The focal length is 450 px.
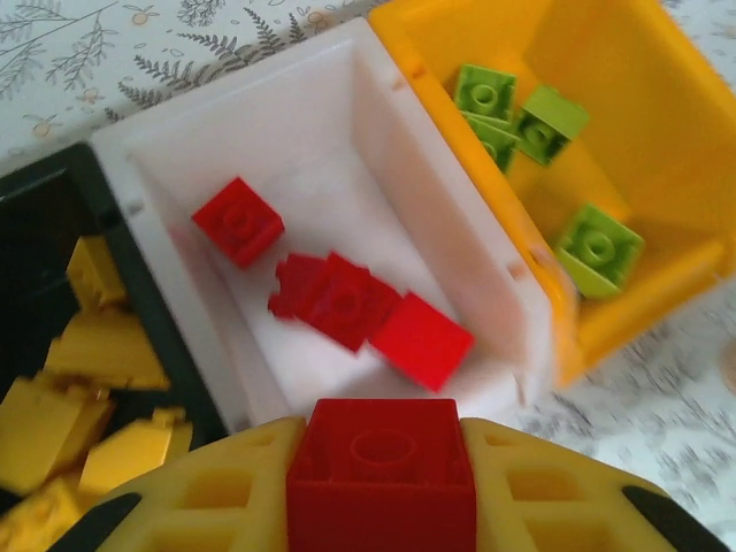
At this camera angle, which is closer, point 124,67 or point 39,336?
point 39,336

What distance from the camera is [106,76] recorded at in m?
0.26

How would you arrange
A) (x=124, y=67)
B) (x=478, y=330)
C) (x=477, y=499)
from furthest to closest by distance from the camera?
(x=124, y=67)
(x=478, y=330)
(x=477, y=499)

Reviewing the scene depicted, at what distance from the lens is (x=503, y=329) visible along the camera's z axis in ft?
0.62

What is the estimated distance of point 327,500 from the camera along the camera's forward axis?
6.9 cm

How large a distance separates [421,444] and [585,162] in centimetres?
23.7

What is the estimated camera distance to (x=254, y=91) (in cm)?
17.9

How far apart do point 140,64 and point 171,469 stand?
0.885 ft

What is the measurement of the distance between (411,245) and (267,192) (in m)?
0.08

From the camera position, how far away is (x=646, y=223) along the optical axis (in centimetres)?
24.9

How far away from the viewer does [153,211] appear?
0.16m

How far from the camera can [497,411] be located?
7.62 inches

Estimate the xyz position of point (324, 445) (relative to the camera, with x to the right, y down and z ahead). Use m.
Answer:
(-0.009, 0.031, 0.081)

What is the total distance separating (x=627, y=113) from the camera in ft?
0.74

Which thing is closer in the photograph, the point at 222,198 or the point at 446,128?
the point at 446,128

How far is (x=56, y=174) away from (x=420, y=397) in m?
0.18

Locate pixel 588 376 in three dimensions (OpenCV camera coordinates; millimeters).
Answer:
(115, 53, 237)

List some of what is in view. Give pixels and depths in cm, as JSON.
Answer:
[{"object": "red lego", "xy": [382, 454], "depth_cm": 8.0}, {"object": "orange-yellow container", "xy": [656, 127], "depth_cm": 21.7}, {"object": "white container", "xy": [150, 144], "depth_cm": 17.5}, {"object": "black container", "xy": [35, 230], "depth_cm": 18.9}]
